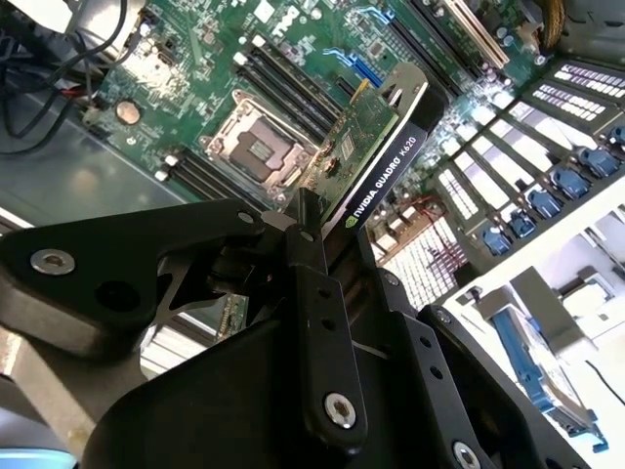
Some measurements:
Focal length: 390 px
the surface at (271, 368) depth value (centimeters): 8
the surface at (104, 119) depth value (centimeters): 36
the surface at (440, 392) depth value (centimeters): 7
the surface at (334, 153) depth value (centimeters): 16
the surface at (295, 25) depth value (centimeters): 31
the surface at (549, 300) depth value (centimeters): 39
